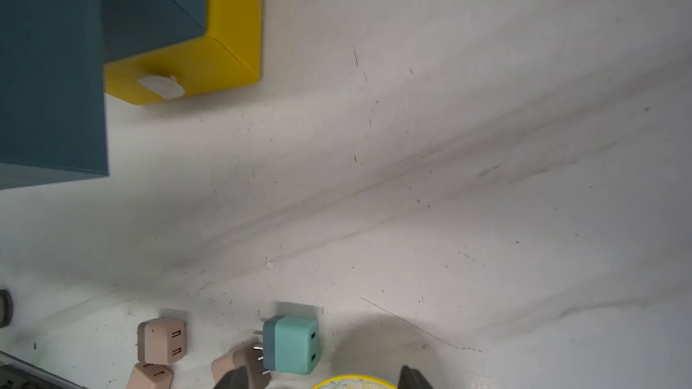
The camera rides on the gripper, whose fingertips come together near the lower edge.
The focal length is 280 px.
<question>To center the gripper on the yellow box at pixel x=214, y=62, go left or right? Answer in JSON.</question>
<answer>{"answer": "left"}</answer>
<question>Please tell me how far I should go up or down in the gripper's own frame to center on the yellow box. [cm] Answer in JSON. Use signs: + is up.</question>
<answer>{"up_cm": 10.1}</answer>
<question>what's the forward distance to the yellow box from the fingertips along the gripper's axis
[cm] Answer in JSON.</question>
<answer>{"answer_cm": 22.3}</answer>
